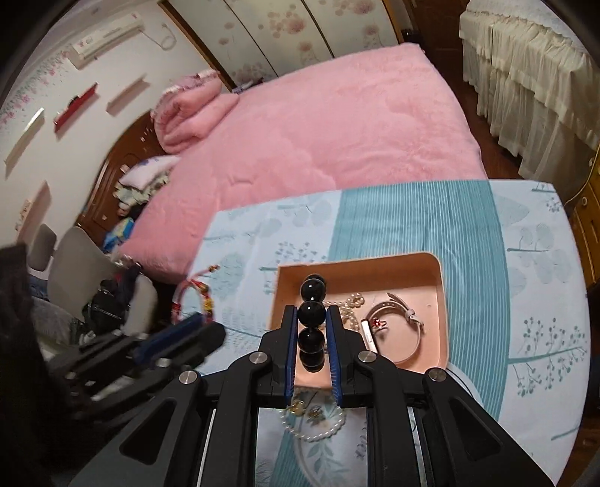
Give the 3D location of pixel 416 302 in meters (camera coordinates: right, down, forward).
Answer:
(0.115, 0.048, 0.228)

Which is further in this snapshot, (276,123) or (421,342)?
(276,123)

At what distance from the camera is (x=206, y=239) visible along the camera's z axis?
45.8 cm

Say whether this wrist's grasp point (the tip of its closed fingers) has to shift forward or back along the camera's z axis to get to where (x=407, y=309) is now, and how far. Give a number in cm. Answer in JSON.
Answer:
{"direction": "forward", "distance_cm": 8.6}

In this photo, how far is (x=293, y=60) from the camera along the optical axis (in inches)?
71.46

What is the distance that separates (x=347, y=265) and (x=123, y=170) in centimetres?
191.9

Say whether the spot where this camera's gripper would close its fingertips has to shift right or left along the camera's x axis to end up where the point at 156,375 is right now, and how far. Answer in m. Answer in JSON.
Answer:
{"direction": "left", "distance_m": 0.076}

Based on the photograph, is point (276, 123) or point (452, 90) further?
point (452, 90)

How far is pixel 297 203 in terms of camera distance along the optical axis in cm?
38.2

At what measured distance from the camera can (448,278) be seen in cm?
22.3

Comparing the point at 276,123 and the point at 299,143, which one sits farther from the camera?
the point at 276,123

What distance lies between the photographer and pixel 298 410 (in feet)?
0.724

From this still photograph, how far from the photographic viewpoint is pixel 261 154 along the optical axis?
2.631ft

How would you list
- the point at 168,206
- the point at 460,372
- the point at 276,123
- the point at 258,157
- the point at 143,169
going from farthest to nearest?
the point at 143,169
the point at 168,206
the point at 276,123
the point at 258,157
the point at 460,372

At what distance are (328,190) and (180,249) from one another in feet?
1.907

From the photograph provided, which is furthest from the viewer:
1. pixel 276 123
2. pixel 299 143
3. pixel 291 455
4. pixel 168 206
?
pixel 168 206

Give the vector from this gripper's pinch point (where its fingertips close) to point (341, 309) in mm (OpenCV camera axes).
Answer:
(35, 23, 127)

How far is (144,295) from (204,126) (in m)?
1.240

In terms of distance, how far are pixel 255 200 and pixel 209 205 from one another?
0.809 ft

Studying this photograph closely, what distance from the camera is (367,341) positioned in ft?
0.691

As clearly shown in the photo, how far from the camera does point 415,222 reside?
27.3cm

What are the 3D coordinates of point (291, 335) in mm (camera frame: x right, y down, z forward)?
(-8, 34, 97)

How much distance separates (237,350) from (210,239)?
25.3 centimetres

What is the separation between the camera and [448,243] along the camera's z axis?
24.0 centimetres

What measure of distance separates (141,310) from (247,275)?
33.57 inches

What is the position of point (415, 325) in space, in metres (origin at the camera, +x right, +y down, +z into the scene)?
(0.111, 0.071, 0.217)

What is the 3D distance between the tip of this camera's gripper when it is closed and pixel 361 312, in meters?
0.135
